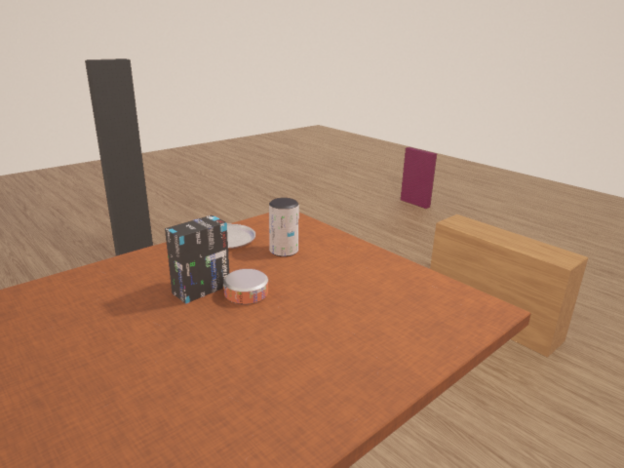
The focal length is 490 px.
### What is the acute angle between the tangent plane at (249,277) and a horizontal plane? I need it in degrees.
0 deg

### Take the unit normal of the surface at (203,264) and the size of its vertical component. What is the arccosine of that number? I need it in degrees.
90 deg

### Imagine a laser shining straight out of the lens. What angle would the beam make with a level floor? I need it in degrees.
24 deg

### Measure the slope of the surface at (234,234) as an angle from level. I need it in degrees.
0 deg

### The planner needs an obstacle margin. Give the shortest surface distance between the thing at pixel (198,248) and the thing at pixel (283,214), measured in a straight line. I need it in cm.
15.2 cm

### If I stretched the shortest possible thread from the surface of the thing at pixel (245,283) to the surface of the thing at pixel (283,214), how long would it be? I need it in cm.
12.8 cm

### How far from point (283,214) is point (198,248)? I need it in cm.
22.9 cm

